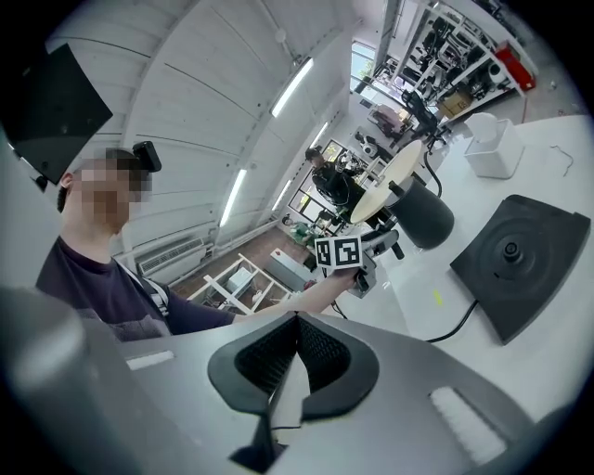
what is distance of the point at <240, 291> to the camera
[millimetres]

Roughly 2682 millimetres.

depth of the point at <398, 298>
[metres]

Looks like 0.295 metres.

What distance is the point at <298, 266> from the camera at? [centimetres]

Approximately 415.9 centimetres.

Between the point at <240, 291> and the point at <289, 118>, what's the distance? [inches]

My estimate is 153.3 inches.

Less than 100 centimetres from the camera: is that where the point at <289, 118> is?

No.

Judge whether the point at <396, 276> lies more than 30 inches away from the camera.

No.

